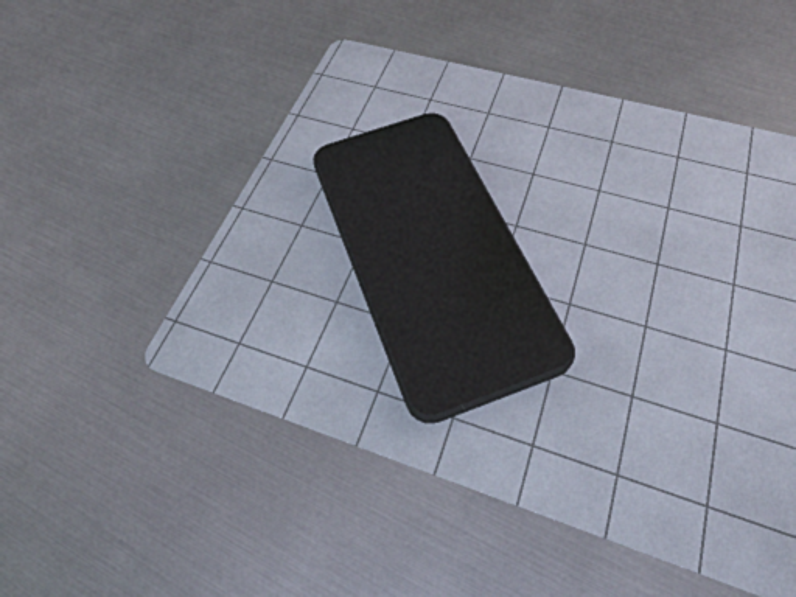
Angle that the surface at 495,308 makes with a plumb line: 90 deg
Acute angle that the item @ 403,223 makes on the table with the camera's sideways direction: 70 deg
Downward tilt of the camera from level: 63 deg
